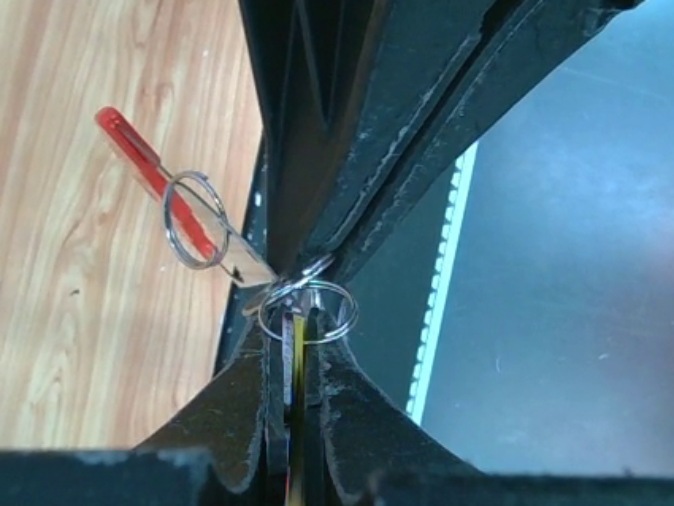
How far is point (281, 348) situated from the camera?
0.118 m

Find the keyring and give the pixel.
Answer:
(160, 183)

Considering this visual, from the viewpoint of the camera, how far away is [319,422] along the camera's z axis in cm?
8.8

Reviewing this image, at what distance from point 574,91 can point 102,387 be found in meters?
0.342

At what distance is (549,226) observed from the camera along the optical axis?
0.449 meters

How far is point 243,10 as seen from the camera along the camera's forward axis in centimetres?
14.0

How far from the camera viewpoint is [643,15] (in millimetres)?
467

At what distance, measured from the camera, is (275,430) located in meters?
0.086

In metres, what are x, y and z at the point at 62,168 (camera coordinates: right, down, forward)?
(-0.141, -0.043, 0.344)

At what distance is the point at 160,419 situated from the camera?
1.217ft

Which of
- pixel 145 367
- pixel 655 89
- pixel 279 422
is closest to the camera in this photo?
pixel 279 422

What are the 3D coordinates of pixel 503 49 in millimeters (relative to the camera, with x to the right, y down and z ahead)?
(26, -32, 108)

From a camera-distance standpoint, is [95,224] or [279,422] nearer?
[279,422]

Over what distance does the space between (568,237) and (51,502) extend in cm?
45.4

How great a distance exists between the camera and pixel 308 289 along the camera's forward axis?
14.6cm

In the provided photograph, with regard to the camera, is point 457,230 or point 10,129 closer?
point 10,129

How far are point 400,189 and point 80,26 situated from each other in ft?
0.903

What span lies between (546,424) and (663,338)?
4.32 inches
